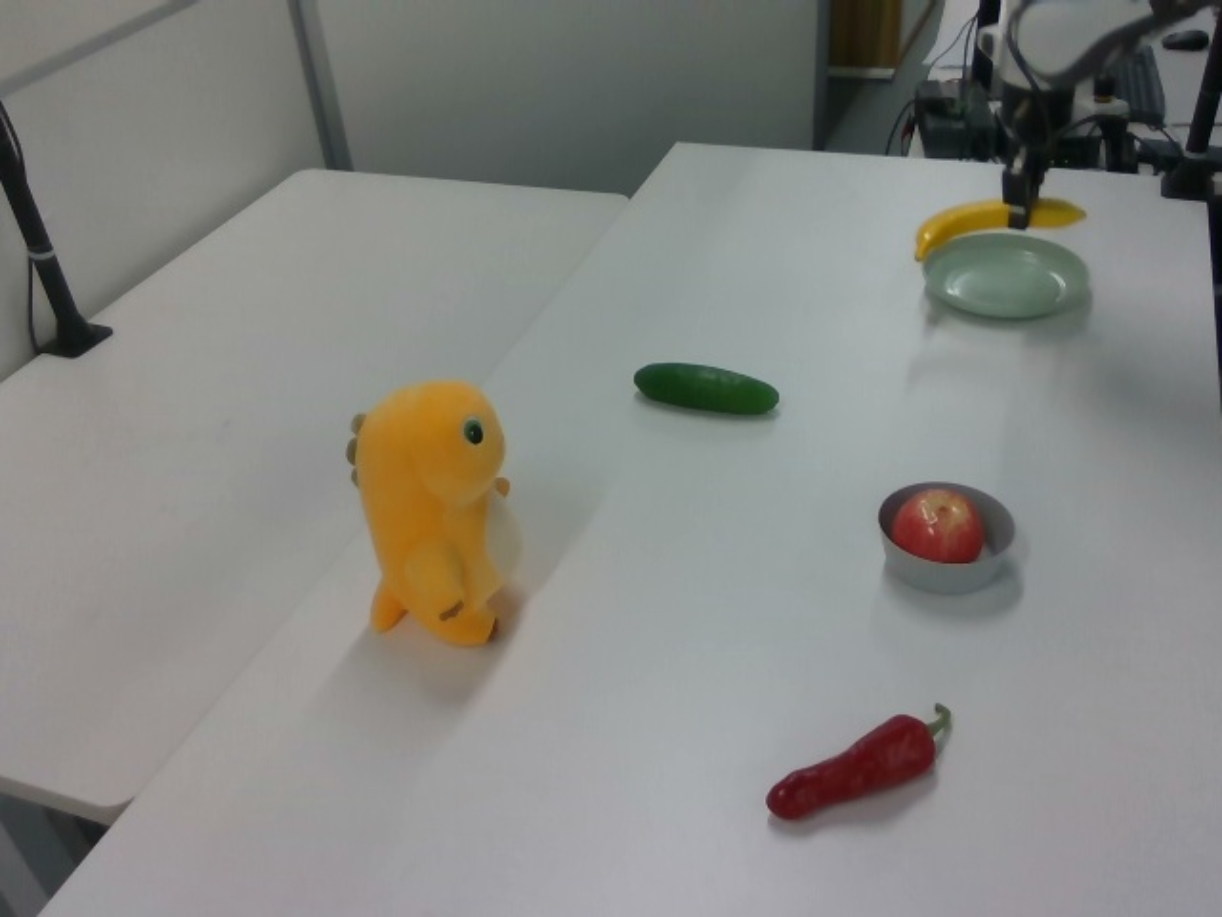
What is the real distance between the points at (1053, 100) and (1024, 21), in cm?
17.4
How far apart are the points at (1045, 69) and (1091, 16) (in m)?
0.065
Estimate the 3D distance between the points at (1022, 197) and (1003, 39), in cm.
17.5
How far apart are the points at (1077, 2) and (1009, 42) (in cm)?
17.2
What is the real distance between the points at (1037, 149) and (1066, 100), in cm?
6.4
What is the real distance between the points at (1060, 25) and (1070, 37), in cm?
1.4
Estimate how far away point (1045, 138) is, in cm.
130.4
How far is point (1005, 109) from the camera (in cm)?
126.9
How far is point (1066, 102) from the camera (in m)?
1.243
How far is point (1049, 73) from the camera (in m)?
1.093
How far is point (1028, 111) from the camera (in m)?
1.247
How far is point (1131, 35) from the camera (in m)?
1.024
